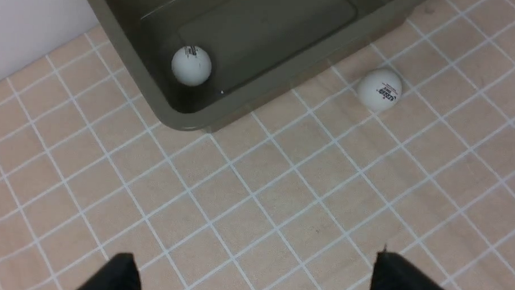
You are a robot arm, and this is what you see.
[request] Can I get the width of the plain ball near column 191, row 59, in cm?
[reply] 3.9 cm
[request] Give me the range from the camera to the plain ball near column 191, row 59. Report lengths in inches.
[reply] 19.6 in
